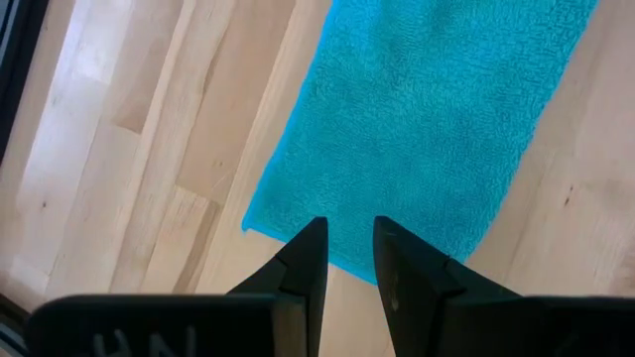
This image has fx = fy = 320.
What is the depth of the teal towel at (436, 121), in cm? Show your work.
Physical size: about 14.1 cm
Endpoints: (311, 69), (520, 157)
Size in pixels = sqrt((520 - 311)^2 + (157 - 69)^2) = 227 px
Depth = focal length * physical size / size in pixels = 320 * 14.1 / 227 = 19.9 cm
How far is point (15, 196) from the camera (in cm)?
29.7
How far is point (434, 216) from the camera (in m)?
0.196
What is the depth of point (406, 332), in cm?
8.2
